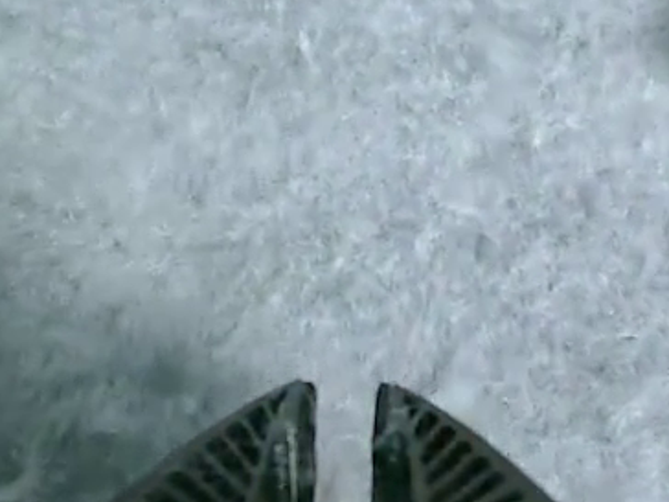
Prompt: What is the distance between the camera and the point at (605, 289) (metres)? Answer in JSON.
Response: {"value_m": 0.207}

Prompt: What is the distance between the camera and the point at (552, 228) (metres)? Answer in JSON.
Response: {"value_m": 0.215}

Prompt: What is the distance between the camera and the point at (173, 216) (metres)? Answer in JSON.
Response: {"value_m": 0.228}

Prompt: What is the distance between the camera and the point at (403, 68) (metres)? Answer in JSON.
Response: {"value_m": 0.241}

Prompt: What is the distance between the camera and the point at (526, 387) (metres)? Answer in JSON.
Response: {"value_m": 0.199}

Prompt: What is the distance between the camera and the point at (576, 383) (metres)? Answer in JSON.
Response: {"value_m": 0.198}

